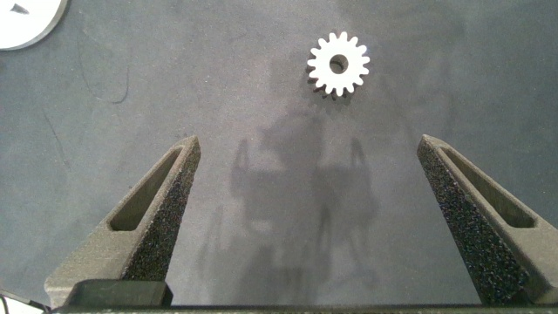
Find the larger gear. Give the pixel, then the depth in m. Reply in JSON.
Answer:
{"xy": [338, 64], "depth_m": 0.248}

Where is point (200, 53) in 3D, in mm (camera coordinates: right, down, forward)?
(-75, -95, 259)

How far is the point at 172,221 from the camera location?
0.315ft

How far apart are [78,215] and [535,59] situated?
1.500ft

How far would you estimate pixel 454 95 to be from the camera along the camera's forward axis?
258 millimetres

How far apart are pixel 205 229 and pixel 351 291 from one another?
16.0 cm

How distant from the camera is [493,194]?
0.09 meters

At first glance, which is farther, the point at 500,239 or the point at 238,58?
the point at 238,58

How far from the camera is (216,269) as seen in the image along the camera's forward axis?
28.6 cm

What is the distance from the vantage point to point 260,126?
0.27 m

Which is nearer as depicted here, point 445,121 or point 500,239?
point 500,239

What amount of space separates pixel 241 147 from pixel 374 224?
0.487 feet

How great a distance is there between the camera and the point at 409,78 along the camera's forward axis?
0.26 m

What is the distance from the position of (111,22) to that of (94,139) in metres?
0.11

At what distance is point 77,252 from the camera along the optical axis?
7.0 cm

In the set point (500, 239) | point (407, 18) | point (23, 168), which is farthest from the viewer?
point (23, 168)

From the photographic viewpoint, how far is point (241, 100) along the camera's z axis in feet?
0.86

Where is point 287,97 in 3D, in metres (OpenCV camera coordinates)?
(0.004, -0.056, 0.262)
